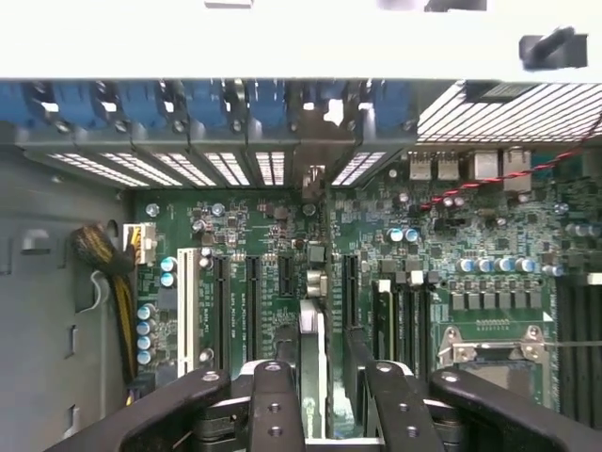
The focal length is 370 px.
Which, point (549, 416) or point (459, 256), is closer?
point (549, 416)

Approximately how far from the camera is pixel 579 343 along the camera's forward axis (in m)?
0.213

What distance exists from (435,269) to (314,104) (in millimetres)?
156

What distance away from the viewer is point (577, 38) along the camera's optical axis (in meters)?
0.096

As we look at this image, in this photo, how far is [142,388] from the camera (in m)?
0.217

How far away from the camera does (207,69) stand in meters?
0.090

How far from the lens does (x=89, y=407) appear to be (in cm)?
19.1

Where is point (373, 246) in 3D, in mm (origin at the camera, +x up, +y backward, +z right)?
(-10, -241, 48)

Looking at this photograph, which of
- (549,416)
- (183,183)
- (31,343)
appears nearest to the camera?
(549,416)

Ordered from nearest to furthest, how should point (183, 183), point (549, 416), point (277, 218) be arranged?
point (549, 416)
point (183, 183)
point (277, 218)

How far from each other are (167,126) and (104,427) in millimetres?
94

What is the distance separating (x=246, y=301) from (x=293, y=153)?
119mm

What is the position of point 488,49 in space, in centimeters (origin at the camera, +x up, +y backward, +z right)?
(4.6, -9.4, 4.8)

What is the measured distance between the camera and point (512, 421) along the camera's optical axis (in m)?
0.080

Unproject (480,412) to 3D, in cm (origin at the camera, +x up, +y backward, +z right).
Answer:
(-4.3, -8.7, 4.3)

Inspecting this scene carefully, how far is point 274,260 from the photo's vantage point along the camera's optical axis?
0.238m

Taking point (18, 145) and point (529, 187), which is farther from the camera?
point (529, 187)

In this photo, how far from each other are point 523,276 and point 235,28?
23.9 cm

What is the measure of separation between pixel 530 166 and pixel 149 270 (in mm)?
242

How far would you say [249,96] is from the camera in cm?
11.7

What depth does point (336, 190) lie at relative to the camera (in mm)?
242

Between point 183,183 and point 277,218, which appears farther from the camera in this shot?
point 277,218

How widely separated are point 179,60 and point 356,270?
17.2 centimetres
